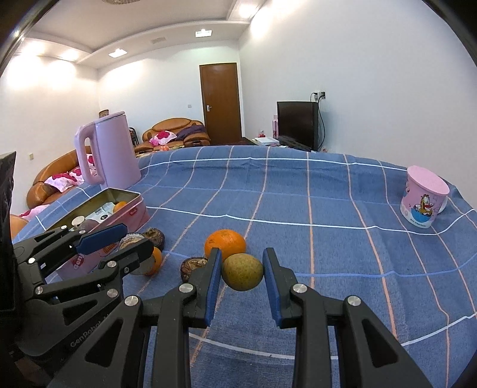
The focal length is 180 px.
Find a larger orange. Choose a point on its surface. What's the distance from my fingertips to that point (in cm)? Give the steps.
Where the fingertips would meet: at (241, 255), depth ≈ 12.9 cm
Larger orange: at (227, 240), depth ≈ 19.1 cm
Ahead = object depth − fingertip depth = 19.1 − 12.9 = 6.2 cm
Right of the fingertips ≈ -1.5 cm
Down from the fingertips ≈ 0.0 cm
Total distance = √(ahead² + right² + down²) = √(6.2² + (-1.5)² + 0.0²) = 6.4 cm
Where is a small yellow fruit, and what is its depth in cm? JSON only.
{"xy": [242, 272], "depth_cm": 10.6}
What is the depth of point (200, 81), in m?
3.421
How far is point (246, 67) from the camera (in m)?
3.025
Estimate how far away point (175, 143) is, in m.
2.971
